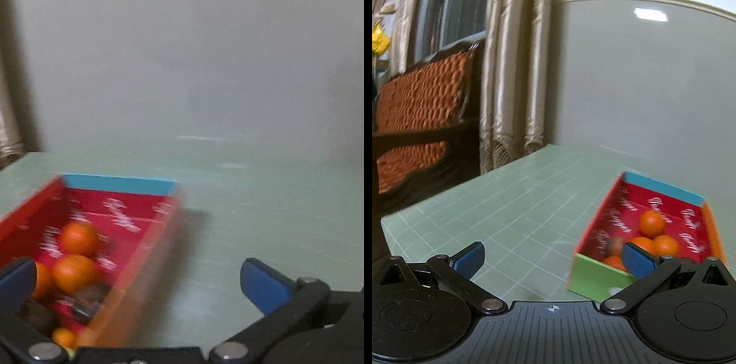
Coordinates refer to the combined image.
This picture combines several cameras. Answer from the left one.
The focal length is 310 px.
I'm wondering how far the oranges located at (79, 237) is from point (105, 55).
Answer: ~41.3 cm
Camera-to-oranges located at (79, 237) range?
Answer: The oranges located at (79, 237) sit about 30.3 cm away.
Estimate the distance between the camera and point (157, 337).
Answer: Its depth is about 23.0 cm.
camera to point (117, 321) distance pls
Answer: Somewhere near 19.4 cm.
